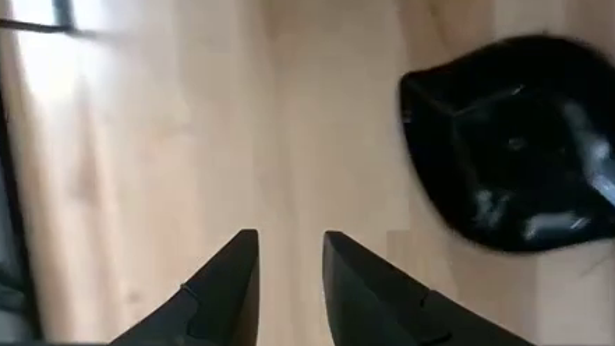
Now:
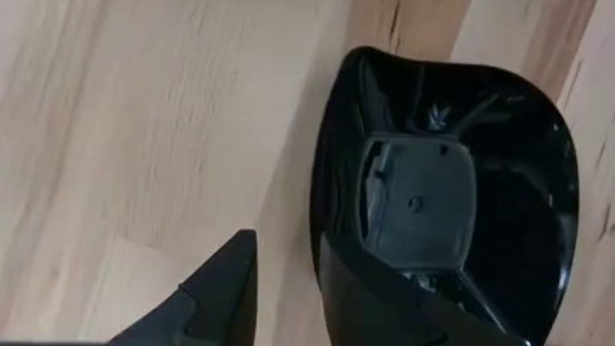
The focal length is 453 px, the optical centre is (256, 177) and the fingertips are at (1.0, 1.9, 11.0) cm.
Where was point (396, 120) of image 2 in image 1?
[452, 104]
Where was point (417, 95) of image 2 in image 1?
[462, 80]
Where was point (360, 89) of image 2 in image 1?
[419, 96]
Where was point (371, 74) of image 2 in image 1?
[418, 86]
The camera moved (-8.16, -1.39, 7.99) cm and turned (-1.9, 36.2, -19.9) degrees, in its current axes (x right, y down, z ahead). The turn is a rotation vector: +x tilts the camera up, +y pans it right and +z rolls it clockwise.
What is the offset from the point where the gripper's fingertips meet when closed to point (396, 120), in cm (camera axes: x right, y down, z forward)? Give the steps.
Same point in image 1: (452, 104)
Lens distortion: small
With the camera's turn undone = (452, 104) rotated by (1.9, -36.2, 19.9) degrees = (174, 112)
Shift in x = 174 - 396 = -222 px
Pixels from centre = 174 - 256 = -82 px
Depth = (focal length × move right - pixels from centre × move ahead) / shift = (453 × (-8.16) - (-82) × 7.99) / (-222) = (-3696.48 - (-655.18)) / (-222) = -3041.3 / (-222) = 13.7 cm
Right of the camera = (x - centre x) × depth / focal length = (396 - 256) × 13.7 / 453 = 4.2 cm
Down from the camera = (y - centre y) × depth / focal length = (120 - 177) × 13.7 / 453 = -1.7 cm
From the fingertips = (right, down, depth) - fingertips = (4.2, -1.7, 13.7) - (1.0, 1.9, 11.0) = (3.2, -3.6, 2.7) cm
Is that point where the fingertips would close? no
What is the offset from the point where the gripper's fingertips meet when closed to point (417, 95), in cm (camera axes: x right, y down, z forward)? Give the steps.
Same point in image 1: (462, 80)
Lens distortion: small
With the camera's turn undone = (462, 80) rotated by (1.9, -36.2, 19.9) degrees = (189, 95)
Shift in x = 189 - 417 = -228 px
Pixels from centre = 189 - 256 = -67 px
Depth = (focal length × move right - pixels from centre × move ahead) / shift = (453 × (-8.16) - (-67) × 7.99) / (-228) = (-3696.48 - (-535.33)) / (-228) = -3161.15 / (-228) = 13.9 cm
Right of the camera = (x - centre x) × depth / focal length = (417 - 256) × 13.9 / 453 = 4.9 cm
Down from the camera = (y - centre y) × depth / focal length = (95 - 177) × 13.9 / 453 = -2.5 cm
From the fingertips = (right, down, depth) - fingertips = (4.9, -2.5, 13.9) - (1.0, 1.9, 11.0) = (3.9, -4.4, 2.9) cm
Is that point where the fingertips would close? no
